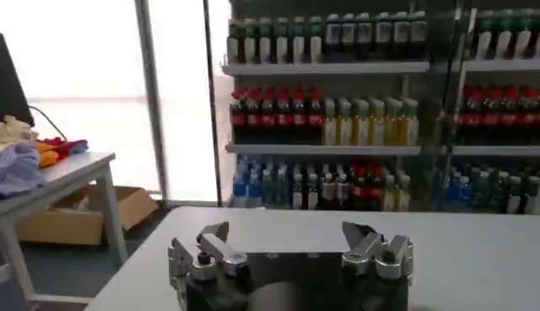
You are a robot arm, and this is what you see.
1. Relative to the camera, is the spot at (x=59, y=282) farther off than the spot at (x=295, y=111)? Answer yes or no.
yes
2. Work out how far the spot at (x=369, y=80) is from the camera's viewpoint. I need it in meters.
about 1.52 metres
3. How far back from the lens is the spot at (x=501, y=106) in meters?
about 1.19 metres
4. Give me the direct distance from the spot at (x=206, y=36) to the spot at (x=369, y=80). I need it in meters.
about 0.90 metres
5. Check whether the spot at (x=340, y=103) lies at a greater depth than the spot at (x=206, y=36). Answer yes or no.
yes
